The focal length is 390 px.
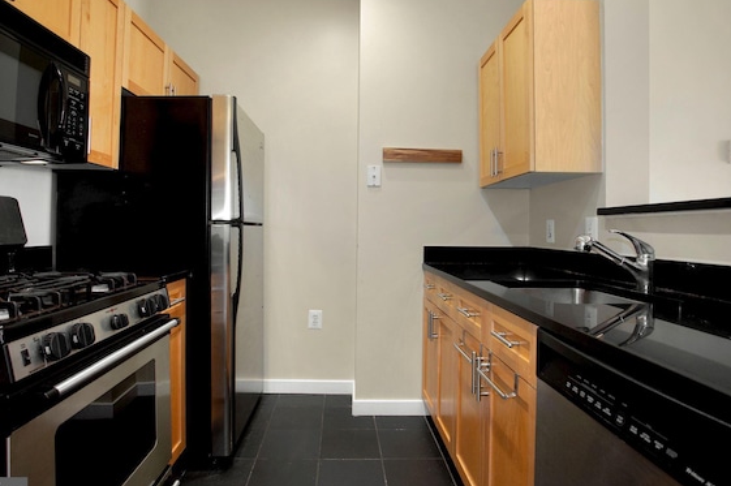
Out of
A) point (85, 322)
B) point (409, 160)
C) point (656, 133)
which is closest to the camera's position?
point (85, 322)

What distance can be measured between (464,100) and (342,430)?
2.05m

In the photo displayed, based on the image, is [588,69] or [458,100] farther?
[458,100]

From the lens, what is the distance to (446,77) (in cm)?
238

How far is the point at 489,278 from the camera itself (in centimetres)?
185

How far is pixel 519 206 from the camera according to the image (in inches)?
95.9

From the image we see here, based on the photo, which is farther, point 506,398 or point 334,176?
point 334,176

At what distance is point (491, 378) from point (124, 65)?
2.04 metres

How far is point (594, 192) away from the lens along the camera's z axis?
1.77m

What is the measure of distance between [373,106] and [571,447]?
6.54 ft

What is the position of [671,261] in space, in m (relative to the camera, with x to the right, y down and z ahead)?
(1.02, 0.06, 1.35)

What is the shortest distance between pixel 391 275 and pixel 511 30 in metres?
1.43

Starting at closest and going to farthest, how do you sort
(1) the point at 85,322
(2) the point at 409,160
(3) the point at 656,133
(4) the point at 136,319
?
(1) the point at 85,322, (4) the point at 136,319, (3) the point at 656,133, (2) the point at 409,160

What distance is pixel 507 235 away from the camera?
8.00ft

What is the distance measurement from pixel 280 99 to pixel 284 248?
102 cm

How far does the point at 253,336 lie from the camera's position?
229 cm

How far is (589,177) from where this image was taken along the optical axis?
1.80m

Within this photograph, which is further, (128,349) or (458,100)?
(458,100)

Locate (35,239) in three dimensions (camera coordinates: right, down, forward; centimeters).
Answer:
(-147, -2, 172)

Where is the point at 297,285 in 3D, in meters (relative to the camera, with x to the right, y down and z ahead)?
(-0.47, 0.29, 2.70)

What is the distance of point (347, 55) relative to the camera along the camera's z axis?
267 centimetres

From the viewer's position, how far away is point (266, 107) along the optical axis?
2.66 m

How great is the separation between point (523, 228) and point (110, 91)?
2.30 meters
